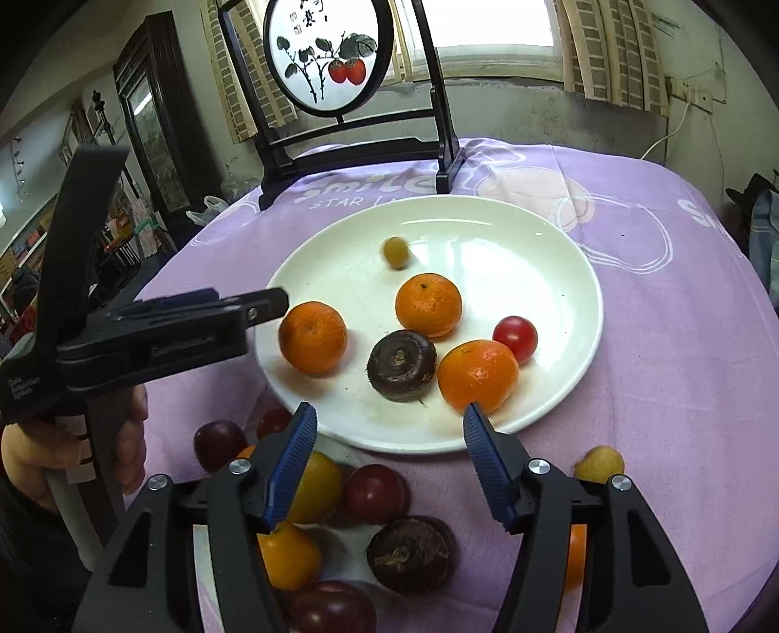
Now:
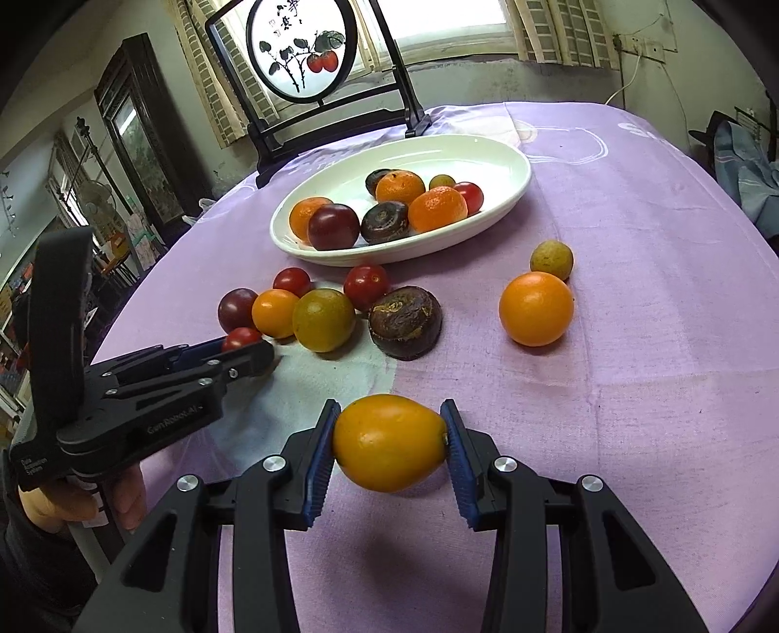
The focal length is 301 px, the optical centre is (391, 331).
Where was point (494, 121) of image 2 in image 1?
[544, 175]
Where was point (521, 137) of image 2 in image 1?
[577, 212]
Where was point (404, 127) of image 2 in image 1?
[435, 164]
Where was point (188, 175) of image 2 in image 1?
[198, 166]
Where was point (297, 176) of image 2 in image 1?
[303, 210]
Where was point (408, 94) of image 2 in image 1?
[445, 125]
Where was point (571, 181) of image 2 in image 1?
[636, 307]
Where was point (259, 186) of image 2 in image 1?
[261, 208]
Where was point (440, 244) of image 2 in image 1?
hidden
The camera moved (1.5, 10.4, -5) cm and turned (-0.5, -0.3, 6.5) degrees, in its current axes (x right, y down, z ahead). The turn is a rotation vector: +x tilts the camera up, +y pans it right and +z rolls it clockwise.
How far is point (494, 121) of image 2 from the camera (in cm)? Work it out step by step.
Same point in image 1: (544, 175)
Lens distortion: too large to triangulate
Estimated depth ~ 37.2 cm
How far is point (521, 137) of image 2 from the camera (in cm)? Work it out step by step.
Same point in image 1: (577, 212)
Lens distortion: too large to triangulate
Estimated depth ~ 31.4 cm
